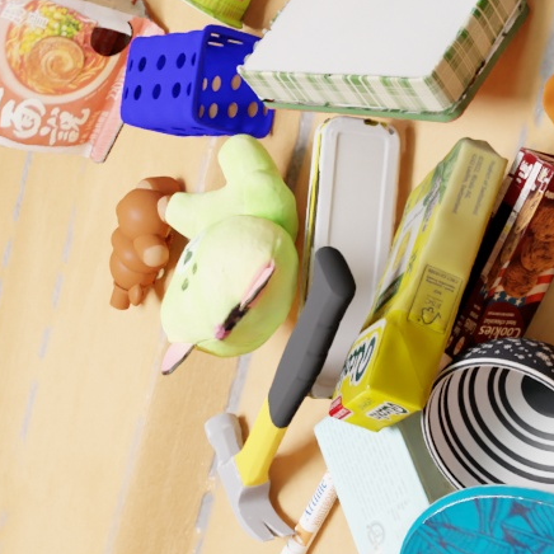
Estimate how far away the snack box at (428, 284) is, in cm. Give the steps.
Edges: (480, 141), (366, 429)
True size ~ 20.0 cm
Apparent size = sqrt((480 - 366)**2 + (429 - 141)**2) = 310 px
Focal length ~ 1170 px
Depth = focal length * true size / apparent size = 1170 * 20.0 / 310 = 75.5 cm
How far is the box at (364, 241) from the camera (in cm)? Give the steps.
Edges: (355, 117), (330, 398)
True size ~ 20.8 cm
Apparent size = sqrt((355 - 330)**2 + (398 - 117)**2) = 282 px
Depth = focal length * true size / apparent size = 1170 * 20.8 / 282 = 86.3 cm
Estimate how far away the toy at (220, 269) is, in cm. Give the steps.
Edges: (231, 136), (233, 357)
True size ~ 17.0 cm
Apparent size = sqrt((233 - 231)**2 + (357 - 136)**2) = 221 px
Depth = focal length * true size / apparent size = 1170 * 17.0 / 221 = 90.0 cm
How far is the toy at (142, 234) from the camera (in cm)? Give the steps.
Edges: (147, 177), (141, 304)
True size ~ 11.6 cm
Apparent size = sqrt((147 - 141)**2 + (304 - 177)**2) = 127 px
Depth = focal length * true size / apparent size = 1170 * 11.6 / 127 = 106.9 cm
